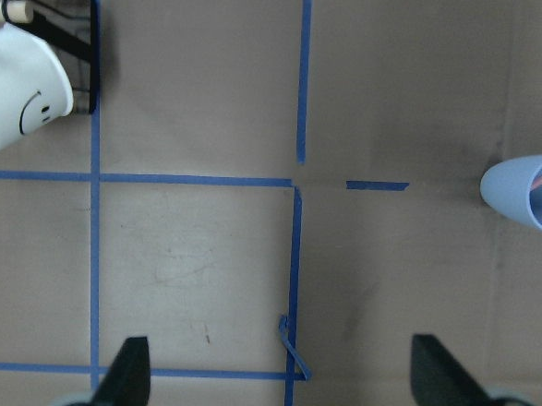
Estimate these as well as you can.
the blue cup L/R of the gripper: right
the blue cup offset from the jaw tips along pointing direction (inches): 10.7
